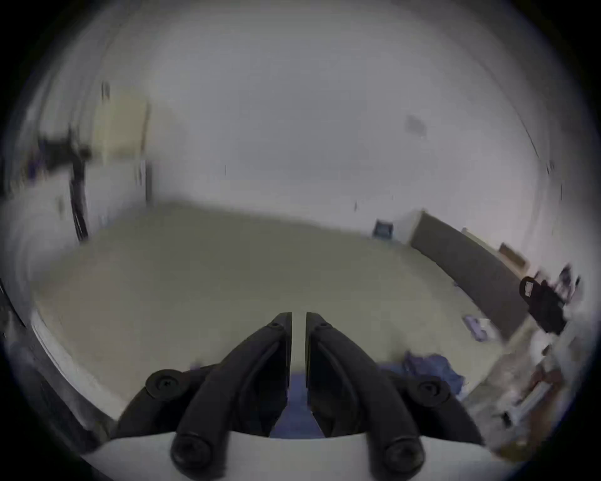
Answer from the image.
Distance of point (335,352) from camera < 96 millimeters? Return JSON. Answer: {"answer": true}
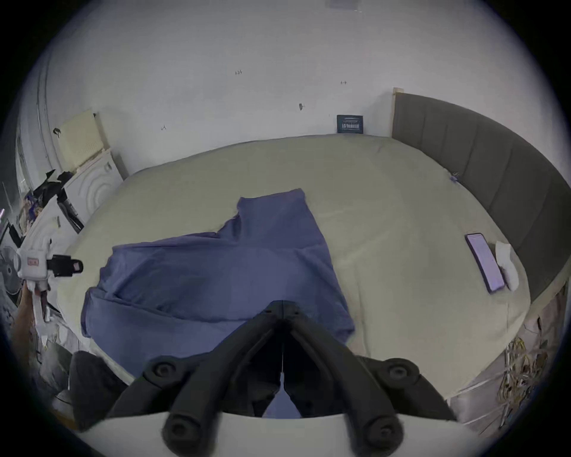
Distance of point (351,148) from camera < 1100 millimeters? Return JSON. Answer: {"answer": true}
